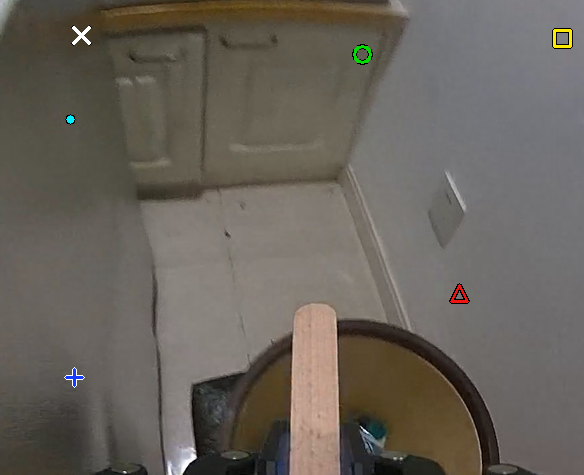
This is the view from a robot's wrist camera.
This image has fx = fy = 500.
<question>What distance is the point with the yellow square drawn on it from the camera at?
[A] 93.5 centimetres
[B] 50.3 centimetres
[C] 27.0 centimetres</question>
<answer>[B] 50.3 centimetres</answer>
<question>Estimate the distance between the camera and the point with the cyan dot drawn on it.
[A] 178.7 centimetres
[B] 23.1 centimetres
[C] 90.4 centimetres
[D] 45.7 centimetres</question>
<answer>[D] 45.7 centimetres</answer>
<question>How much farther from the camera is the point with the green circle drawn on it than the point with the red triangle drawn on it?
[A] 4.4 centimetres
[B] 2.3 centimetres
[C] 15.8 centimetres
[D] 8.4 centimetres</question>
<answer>[C] 15.8 centimetres</answer>
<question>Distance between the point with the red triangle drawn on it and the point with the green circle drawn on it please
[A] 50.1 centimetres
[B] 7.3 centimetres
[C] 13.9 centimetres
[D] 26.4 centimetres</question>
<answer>[A] 50.1 centimetres</answer>
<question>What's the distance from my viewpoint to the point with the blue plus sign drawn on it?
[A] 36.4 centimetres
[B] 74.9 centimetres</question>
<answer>[A] 36.4 centimetres</answer>
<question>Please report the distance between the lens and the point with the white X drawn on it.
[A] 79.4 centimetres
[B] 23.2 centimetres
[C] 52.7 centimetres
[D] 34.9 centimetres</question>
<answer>[C] 52.7 centimetres</answer>
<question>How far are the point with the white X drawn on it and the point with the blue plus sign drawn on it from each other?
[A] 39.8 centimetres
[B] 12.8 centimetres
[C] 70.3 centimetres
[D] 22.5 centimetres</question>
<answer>[A] 39.8 centimetres</answer>
